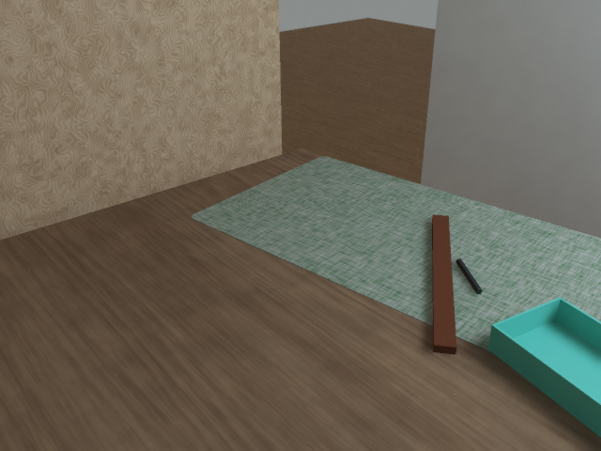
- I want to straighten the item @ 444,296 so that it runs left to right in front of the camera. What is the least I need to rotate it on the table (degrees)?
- 79°.
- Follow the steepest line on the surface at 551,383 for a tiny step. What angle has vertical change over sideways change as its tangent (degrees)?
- 90°.
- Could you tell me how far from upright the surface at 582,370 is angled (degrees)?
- 90°.
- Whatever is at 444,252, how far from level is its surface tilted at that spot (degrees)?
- 0°.
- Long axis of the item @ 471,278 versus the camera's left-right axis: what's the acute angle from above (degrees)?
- 83°.
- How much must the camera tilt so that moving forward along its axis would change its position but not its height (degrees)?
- 28°.
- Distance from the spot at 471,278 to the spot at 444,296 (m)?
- 0.05 meters.
